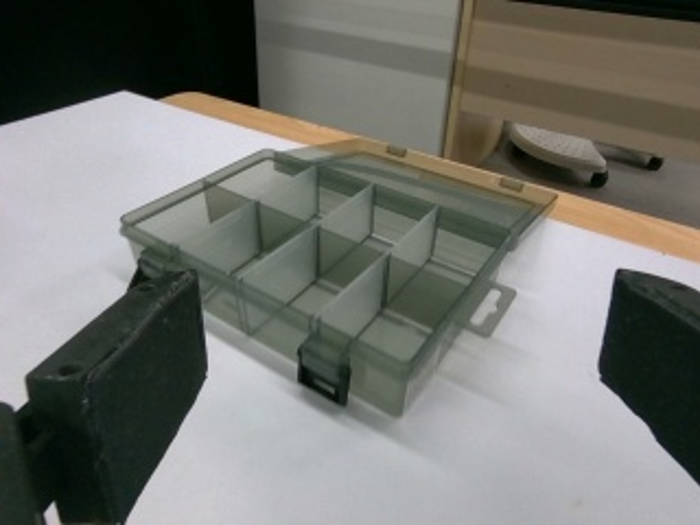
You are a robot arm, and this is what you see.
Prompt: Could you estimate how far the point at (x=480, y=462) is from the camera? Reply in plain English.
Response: The depth is 204 mm.

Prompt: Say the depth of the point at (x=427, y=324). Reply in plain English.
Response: Roughly 264 mm from the viewpoint.

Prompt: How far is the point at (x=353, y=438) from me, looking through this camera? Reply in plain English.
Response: Maybe 213 mm.

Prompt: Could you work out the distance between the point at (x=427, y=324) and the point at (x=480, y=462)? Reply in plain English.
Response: approx 81 mm

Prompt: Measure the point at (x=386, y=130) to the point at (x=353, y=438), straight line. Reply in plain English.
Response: It comes to 1417 mm.

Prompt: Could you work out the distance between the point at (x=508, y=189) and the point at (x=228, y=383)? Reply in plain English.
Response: It's about 288 mm.

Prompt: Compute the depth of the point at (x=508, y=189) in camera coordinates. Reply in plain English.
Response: About 407 mm.

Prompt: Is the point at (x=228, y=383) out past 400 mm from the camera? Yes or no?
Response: No

